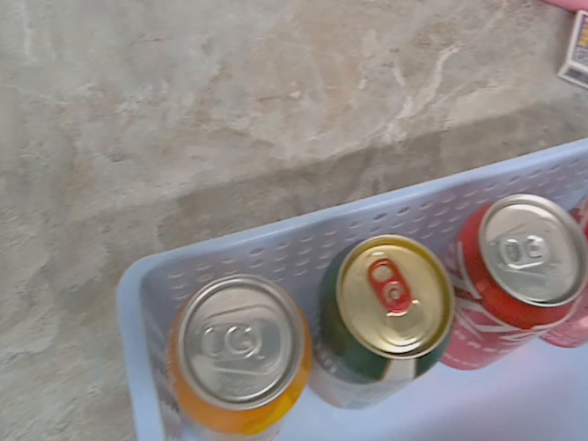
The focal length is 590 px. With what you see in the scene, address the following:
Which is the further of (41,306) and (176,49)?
(176,49)

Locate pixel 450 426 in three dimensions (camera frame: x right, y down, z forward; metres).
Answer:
(0.091, 0.110, 0.353)

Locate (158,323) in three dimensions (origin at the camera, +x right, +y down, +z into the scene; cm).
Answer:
(-6.9, 4.8, 30.8)

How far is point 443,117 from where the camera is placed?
0.438 metres

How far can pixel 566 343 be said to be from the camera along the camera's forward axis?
36.1 cm

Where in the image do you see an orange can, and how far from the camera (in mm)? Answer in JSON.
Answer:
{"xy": [239, 356], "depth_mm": 249}

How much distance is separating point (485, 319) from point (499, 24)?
285 millimetres

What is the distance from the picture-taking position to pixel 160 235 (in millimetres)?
387

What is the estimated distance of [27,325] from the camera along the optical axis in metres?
0.360

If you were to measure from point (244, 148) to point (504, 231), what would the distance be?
19.6 centimetres

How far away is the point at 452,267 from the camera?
297 mm

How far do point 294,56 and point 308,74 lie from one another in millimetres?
19

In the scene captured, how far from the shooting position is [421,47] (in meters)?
0.462

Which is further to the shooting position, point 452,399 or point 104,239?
point 104,239

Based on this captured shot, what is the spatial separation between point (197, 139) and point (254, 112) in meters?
0.046

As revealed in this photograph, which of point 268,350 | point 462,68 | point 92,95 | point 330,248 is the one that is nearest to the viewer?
point 268,350

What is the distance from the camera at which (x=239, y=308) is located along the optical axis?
0.256 m

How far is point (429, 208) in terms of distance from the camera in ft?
1.116
